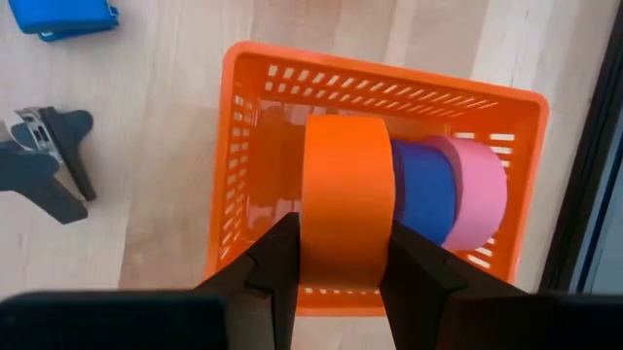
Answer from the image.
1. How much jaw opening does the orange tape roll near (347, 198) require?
roughly 24 mm
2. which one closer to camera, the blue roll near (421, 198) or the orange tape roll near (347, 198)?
the orange tape roll
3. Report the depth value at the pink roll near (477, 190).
roughly 142 mm
